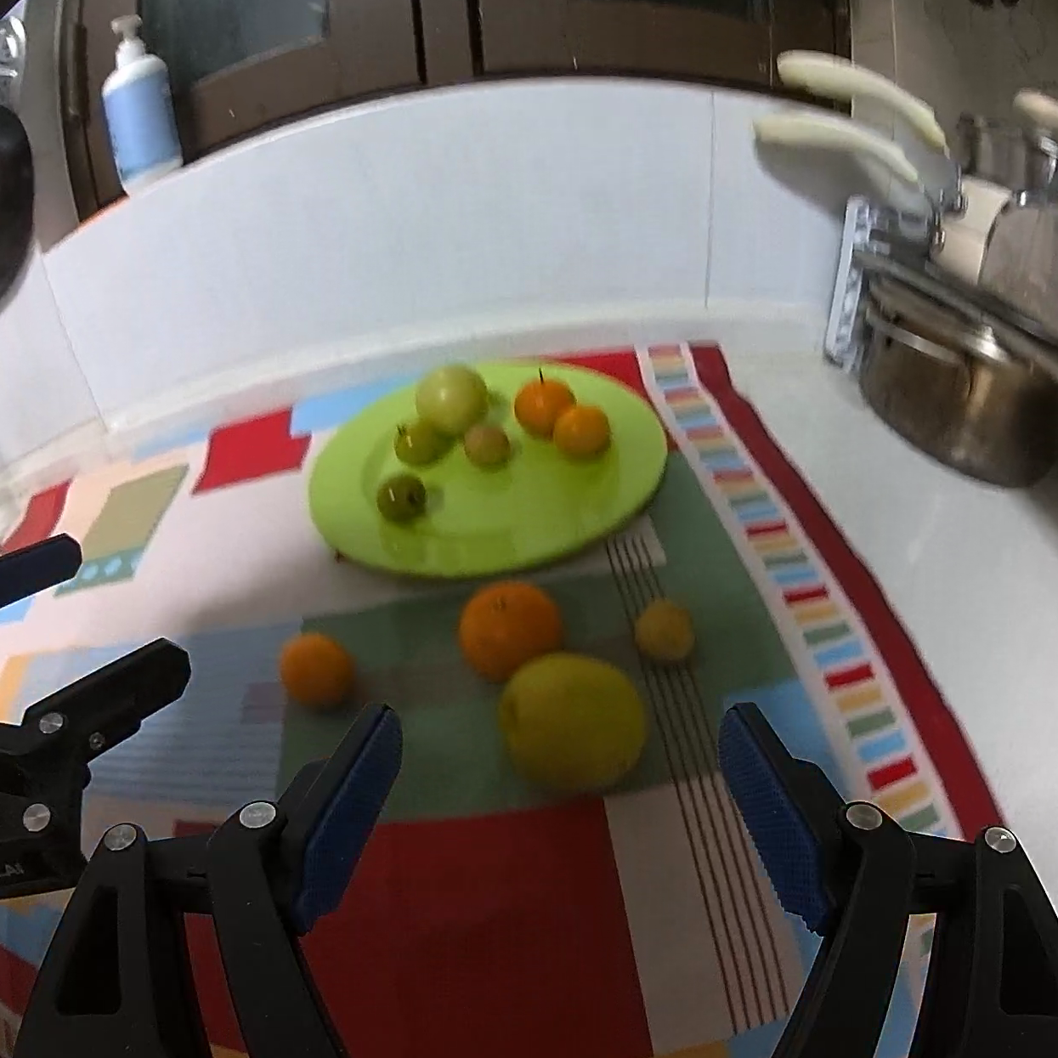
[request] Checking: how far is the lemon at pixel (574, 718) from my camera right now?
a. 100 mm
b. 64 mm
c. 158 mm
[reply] c. 158 mm
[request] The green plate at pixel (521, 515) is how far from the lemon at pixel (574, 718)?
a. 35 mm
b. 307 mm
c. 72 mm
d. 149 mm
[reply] d. 149 mm
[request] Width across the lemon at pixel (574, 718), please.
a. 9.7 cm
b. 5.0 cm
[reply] b. 5.0 cm
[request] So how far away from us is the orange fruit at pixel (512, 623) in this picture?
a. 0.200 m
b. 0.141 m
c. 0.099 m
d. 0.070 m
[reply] a. 0.200 m
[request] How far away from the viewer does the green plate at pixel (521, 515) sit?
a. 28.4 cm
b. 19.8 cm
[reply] a. 28.4 cm
